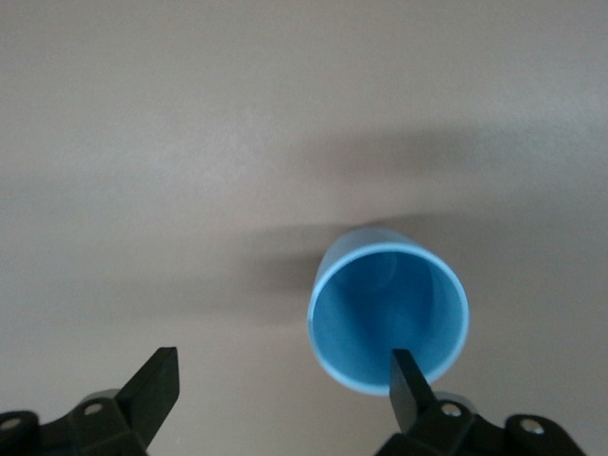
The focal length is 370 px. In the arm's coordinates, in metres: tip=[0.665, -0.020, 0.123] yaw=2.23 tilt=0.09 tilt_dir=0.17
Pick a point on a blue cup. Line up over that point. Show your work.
Blue cup: at (387, 294)
Going straight down, the gripper lands at: (299, 289)
Error right in the image ≈ 0.064 m
Error up in the image ≈ 0.000 m
Image right, in the arm's axes = (cos(yaw), sin(yaw)) = (cos(2.23), sin(2.23)) = (-0.612, 0.790)
Image up, in the arm's axes = (-sin(yaw), cos(yaw)) = (-0.790, -0.612)
Move = error right × image right + error up × image up = 0.064 × (-0.612, 0.790) + 0.000 × (-0.790, -0.612) = (-0.039, 0.051) m
New position = tip + move = (0.665, -0.020) + (-0.039, 0.051) = (0.626, 0.031) m
Distance to move = √((-0.039)² + 0.051²) = 0.064 m
Already lined up (within 0.02 m)? 0.064 ≥ 0.02, so no
